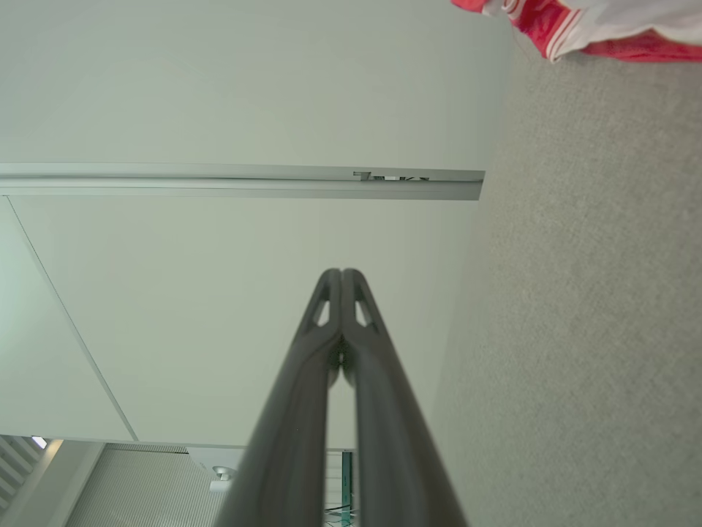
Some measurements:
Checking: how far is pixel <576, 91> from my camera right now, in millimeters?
213
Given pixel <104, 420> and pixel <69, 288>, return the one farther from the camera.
pixel <104, 420>
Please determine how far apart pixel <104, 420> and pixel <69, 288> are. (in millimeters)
595
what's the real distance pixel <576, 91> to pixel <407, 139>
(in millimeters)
458
